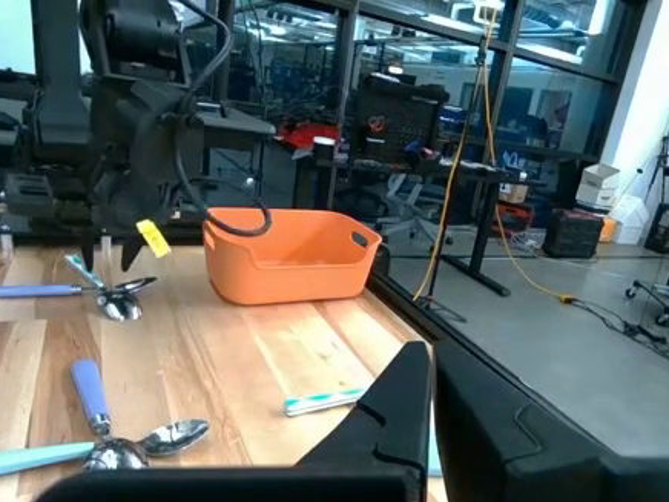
* **the teal-and-white striped handle at pixel (x=319, y=401) lateral offset from jaws:** 6 cm to the left
* **fingers to the teal-and-white striped handle at pixel (x=319, y=401) forward along the approach axis:** 25 cm
* **EE-frame vertical error the teal-and-white striped handle at pixel (x=319, y=401):** 18 cm down
